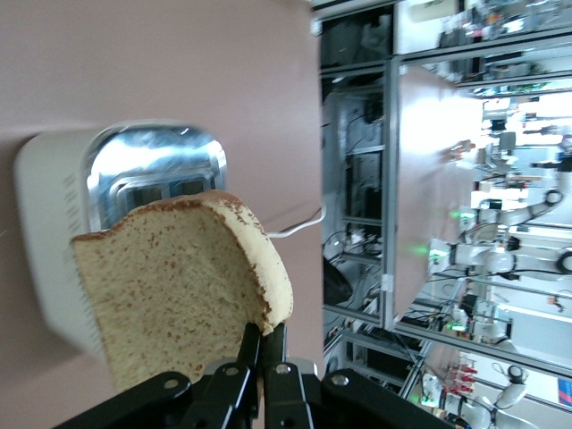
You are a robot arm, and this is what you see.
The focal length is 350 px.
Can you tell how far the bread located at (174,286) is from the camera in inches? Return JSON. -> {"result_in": 6.9}
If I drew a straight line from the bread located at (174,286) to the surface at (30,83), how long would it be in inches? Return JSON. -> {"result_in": 13.9}
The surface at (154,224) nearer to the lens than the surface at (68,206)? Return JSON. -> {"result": true}
